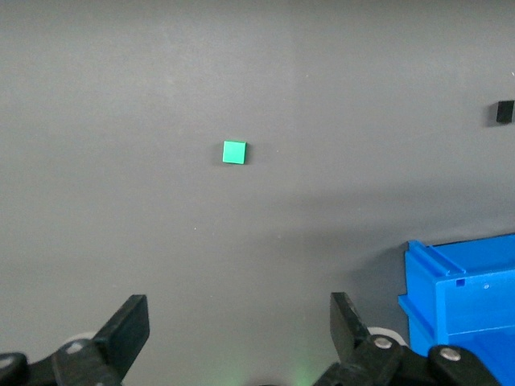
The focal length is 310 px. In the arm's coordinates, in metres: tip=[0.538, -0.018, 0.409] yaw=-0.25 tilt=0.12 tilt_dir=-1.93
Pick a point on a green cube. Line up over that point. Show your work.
Green cube: pixel (233, 148)
Where the gripper would land: (257, 184)
Offset right in the image ≈ -0.038 m
Offset up in the image ≈ 0.068 m
Image right, in the arm's axes = (cos(yaw), sin(yaw)) = (cos(-0.25), sin(-0.25)) = (0.969, -0.247)
Image up, in the arm's axes = (-sin(yaw), cos(yaw)) = (0.247, 0.969)
Move = offset right * image right + offset up * image up = -0.038 * (0.969, -0.247) + 0.068 * (0.247, 0.969) = (-0.020, 0.075) m
Target = tip + move = (0.538, -0.018) + (-0.020, 0.075) = (0.518, 0.057) m
Length of the move = sqrt((-0.020)^2 + 0.075^2) = 0.078 m
Lined up before moving (within 0.02 m)? 0.078 >= 0.02, so no
